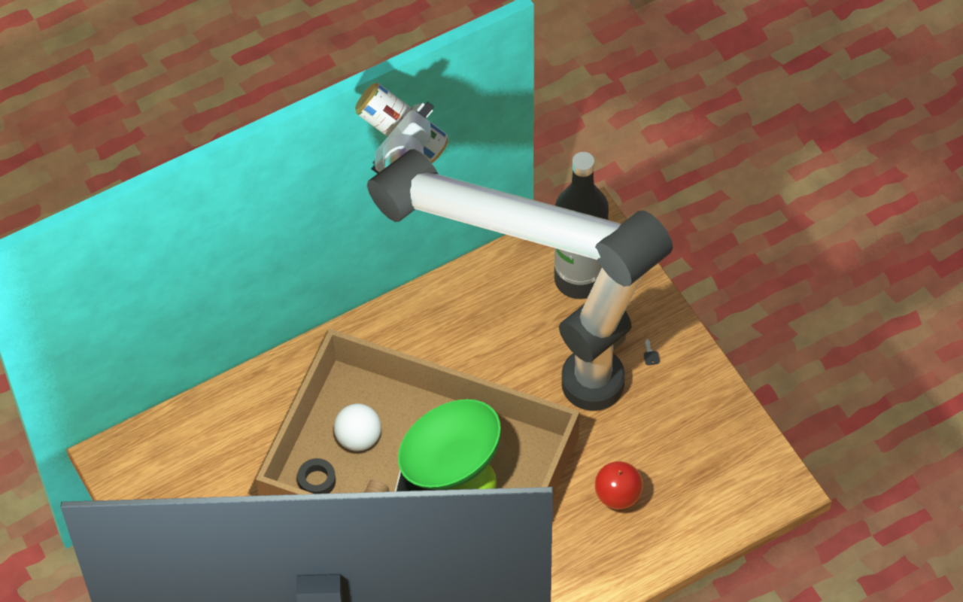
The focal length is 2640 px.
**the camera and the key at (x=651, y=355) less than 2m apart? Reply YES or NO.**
NO

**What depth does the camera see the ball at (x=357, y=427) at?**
About 3.70m

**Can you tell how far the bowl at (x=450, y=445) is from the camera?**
About 3.69m

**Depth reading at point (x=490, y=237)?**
About 4.40m

